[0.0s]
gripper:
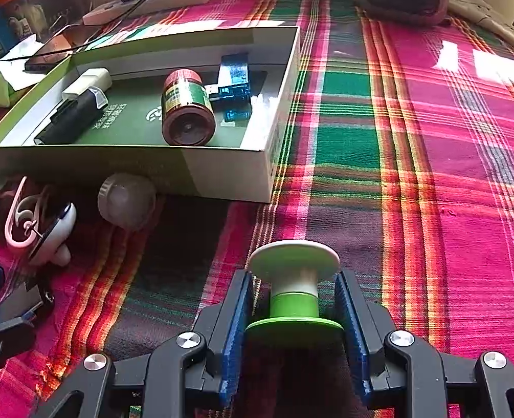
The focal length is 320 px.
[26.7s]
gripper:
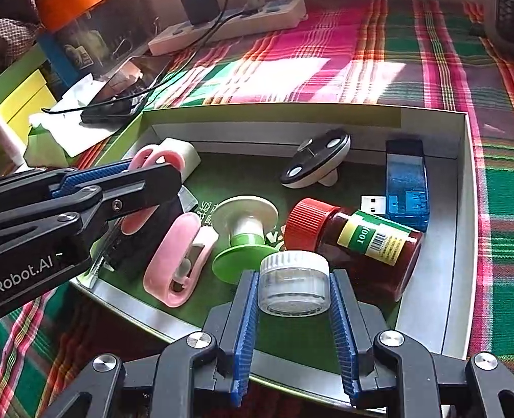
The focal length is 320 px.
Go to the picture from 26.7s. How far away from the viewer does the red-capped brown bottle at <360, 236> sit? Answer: Around 0.118 m.
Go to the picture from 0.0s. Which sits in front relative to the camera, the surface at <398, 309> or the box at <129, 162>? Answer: Closer: the surface at <398, 309>
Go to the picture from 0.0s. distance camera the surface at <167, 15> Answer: The surface at <167, 15> sits about 0.396 m away.
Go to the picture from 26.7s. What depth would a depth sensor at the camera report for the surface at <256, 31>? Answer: Depth: 0.384 m.
